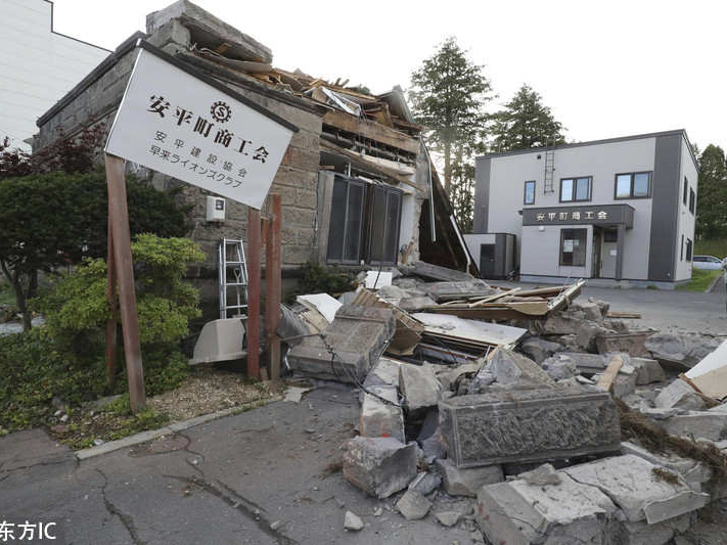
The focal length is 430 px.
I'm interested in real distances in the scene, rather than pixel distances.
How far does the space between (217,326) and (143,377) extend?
0.90 metres

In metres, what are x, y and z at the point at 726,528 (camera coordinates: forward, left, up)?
(2.61, -2.20, -1.55)

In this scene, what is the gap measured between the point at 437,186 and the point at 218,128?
8.45 meters

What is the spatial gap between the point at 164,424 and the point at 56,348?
2.10 metres

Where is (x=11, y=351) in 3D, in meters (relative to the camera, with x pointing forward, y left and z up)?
(5.56, 4.48, -1.00)

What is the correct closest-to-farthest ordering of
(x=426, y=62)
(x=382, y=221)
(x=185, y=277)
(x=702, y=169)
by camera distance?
1. (x=185, y=277)
2. (x=382, y=221)
3. (x=426, y=62)
4. (x=702, y=169)

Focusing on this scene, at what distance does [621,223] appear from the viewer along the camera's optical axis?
843 inches

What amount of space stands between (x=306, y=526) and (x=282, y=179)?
563 centimetres

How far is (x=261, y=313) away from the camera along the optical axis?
19.4 feet

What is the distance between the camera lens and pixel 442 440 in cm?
310

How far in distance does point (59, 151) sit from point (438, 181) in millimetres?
8431

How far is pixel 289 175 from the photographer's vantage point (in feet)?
23.9

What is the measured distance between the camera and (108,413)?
3.86 m

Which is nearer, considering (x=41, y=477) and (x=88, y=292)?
(x=41, y=477)

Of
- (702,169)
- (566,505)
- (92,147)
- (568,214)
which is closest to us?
(566,505)

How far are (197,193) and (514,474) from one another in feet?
17.2

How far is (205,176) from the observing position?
4020 mm

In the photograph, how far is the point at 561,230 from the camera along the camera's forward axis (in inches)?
893

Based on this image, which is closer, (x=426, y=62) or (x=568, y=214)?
(x=568, y=214)

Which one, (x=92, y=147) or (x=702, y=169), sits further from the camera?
(x=702, y=169)

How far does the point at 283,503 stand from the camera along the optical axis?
2.72 meters

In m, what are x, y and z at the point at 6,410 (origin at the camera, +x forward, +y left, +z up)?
(4.07, 3.33, -1.29)

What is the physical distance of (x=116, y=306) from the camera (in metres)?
4.15
